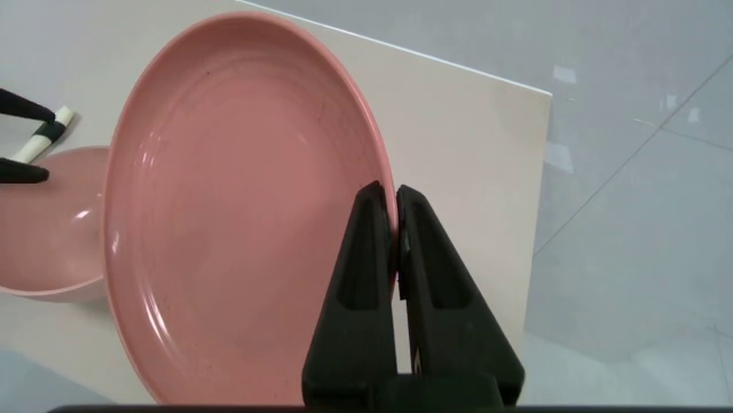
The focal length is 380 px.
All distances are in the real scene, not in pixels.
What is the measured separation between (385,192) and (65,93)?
1.733 feet

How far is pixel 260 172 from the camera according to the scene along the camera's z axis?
0.161m

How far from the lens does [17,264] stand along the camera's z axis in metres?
0.301

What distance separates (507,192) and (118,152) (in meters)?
0.366

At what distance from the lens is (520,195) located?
0.415 m

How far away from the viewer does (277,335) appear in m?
0.156

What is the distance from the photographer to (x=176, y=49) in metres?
0.154

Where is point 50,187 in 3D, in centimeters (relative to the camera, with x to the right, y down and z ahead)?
(-27.7, -1.9, 32.8)

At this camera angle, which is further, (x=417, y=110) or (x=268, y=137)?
(x=417, y=110)

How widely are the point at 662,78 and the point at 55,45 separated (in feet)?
2.724

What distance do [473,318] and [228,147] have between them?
0.439ft

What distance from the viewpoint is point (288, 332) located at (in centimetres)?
15.3

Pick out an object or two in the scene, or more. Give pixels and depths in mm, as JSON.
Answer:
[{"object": "plate", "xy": [229, 252], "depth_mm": 171}]

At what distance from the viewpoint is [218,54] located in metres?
0.156

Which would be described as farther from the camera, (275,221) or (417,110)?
(417,110)

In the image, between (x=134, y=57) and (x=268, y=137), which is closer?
(x=268, y=137)

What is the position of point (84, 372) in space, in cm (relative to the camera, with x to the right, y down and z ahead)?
(-23.1, 13.5, 30.7)

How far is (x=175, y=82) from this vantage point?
0.168m
